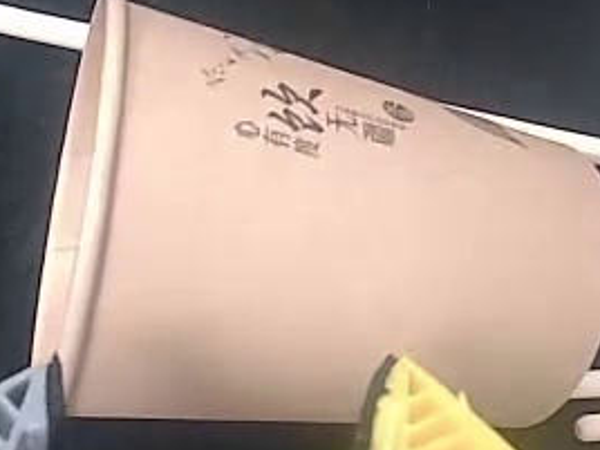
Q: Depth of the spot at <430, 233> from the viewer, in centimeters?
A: The camera is 15.9 cm from the spot at <430, 233>.
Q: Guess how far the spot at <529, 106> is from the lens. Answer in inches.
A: The camera is 9.1 in from the spot at <529, 106>.
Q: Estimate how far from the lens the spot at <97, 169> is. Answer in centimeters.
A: Maybe 13.6 cm.
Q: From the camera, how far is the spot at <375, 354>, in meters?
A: The camera is 0.160 m from the spot at <375, 354>.
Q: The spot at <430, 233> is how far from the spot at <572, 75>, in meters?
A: Looks like 0.091 m.
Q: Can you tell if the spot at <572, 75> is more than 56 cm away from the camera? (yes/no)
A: no
